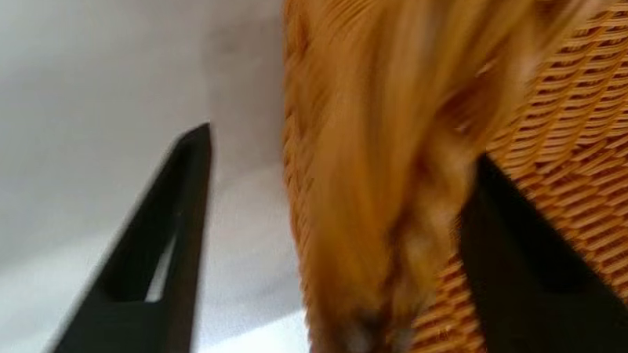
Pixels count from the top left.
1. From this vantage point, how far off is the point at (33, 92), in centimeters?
Depth: 13.0 cm.
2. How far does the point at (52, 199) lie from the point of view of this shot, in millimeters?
Depth: 155 mm.
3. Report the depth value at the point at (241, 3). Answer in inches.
It's roughly 5.7 in from the lens.
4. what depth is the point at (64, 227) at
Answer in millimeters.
I'd say 164 mm.
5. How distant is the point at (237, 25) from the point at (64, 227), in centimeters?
My estimate is 8.7 cm.
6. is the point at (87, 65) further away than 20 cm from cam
no
